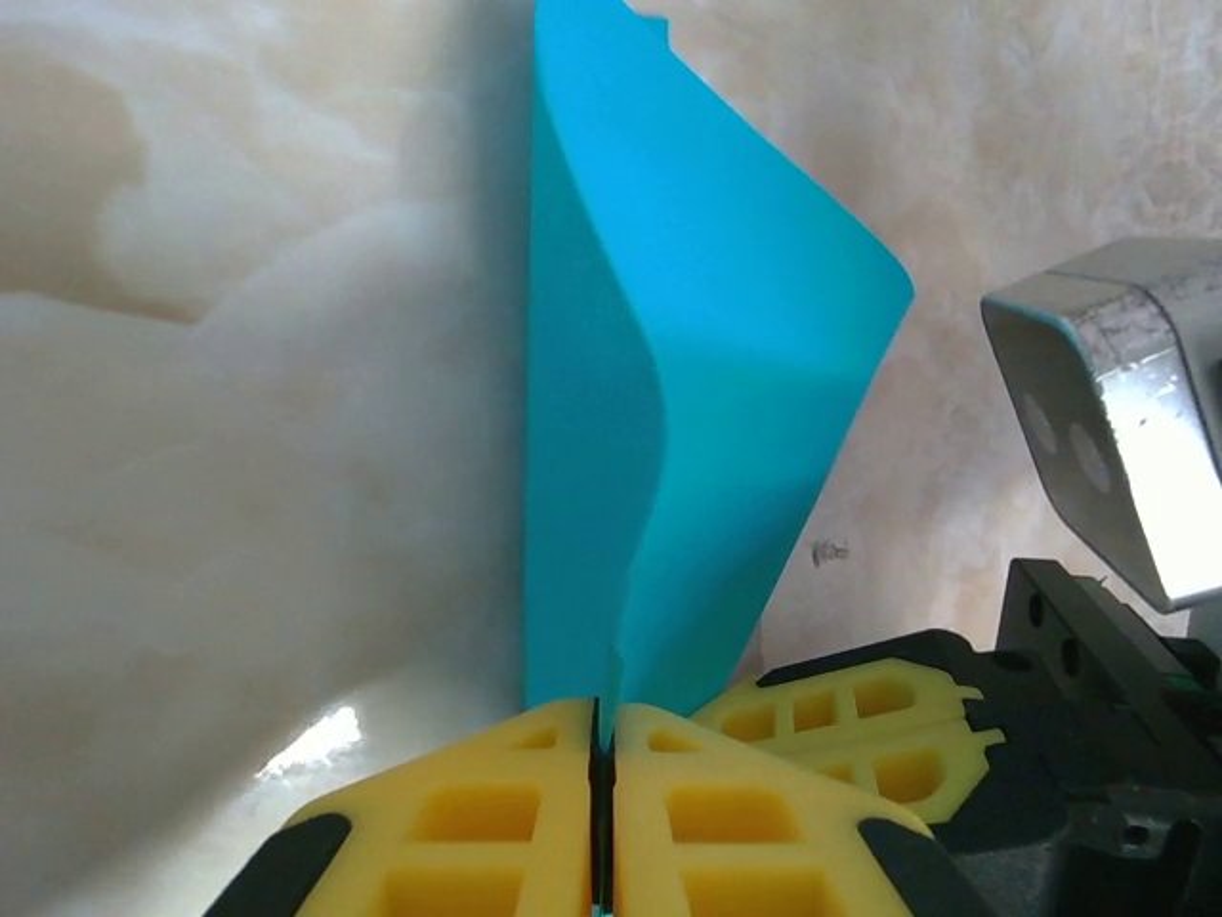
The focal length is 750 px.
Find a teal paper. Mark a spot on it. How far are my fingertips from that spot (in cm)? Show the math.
Where the fingertips would meet: at (604, 739), depth ≈ 9.4 cm
Teal paper: at (694, 507), depth ≈ 12.7 cm
Ahead = object depth − fingertip depth = 12.7 − 9.4 = 3.3 cm
Right of the fingertips ≈ 1.5 cm
Down from the fingertips ≈ -2.7 cm
Distance = √(ahead² + right² + down²) = √(3.3² + 1.5² + (-2.7)²) = 4.5 cm
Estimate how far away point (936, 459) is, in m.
0.20
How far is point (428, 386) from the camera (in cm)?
10.4
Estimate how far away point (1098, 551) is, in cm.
11.0
